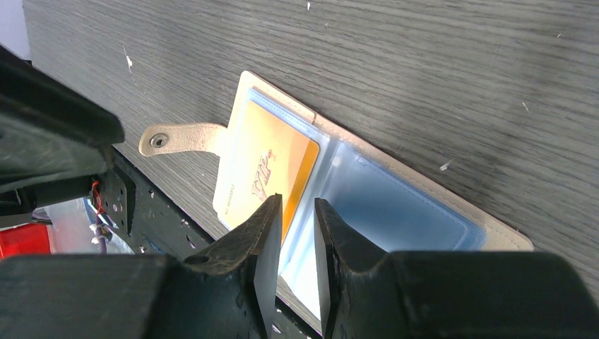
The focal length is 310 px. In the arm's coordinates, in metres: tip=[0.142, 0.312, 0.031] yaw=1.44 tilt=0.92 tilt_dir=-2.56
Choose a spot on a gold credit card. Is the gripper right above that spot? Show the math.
Gold credit card: at (275, 152)
Going straight down, the gripper lands at: (308, 199)
Offset right in the picture: about -0.023 m
Offset up in the picture: about 0.022 m
Picture right, in the arm's axes = (cos(yaw), sin(yaw)) = (cos(1.44), sin(1.44)) = (0.130, 0.991)
Picture up, in the arm's axes = (-sin(yaw), cos(yaw)) = (-0.991, 0.130)
Move = offset right * picture right + offset up * picture up = -0.023 * (0.130, 0.991) + 0.022 * (-0.991, 0.130) = (-0.025, -0.020) m
New position = tip + move = (0.142, 0.312) + (-0.025, -0.020) = (0.117, 0.292) m
Length of the move = sqrt((-0.025)^2 + (-0.020)^2) = 0.032 m
Lined up (within 0.02 m)? 0.032 >= 0.02, so no
